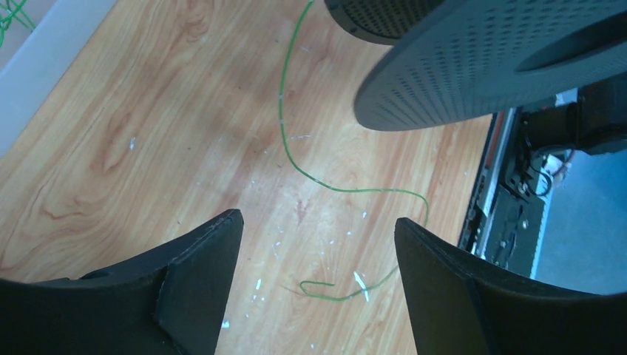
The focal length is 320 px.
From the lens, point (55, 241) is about 0.216 metres away.
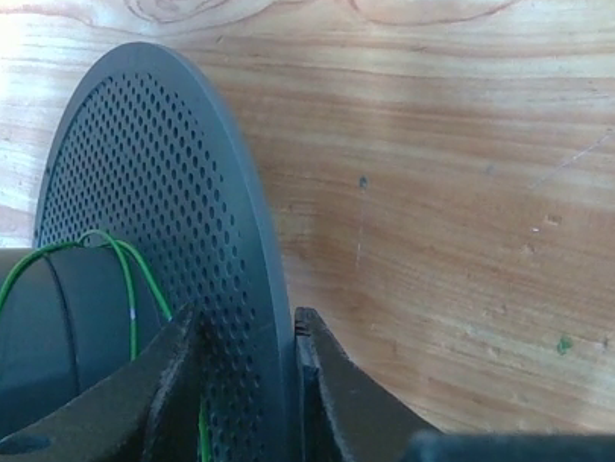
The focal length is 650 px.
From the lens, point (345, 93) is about 0.182 metres away.
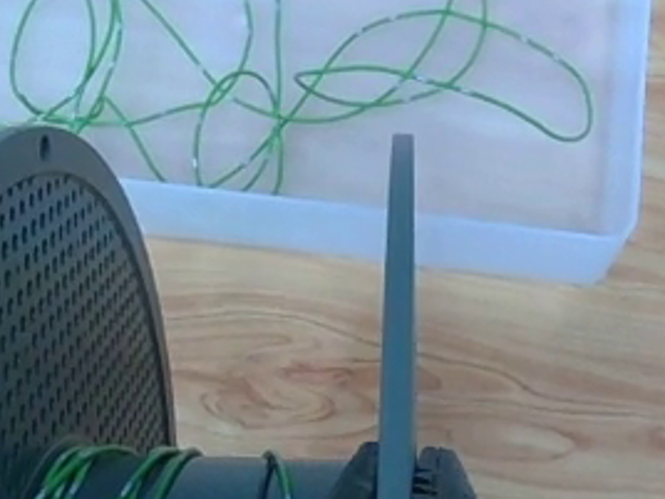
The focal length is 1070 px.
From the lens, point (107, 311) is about 0.200 metres away.
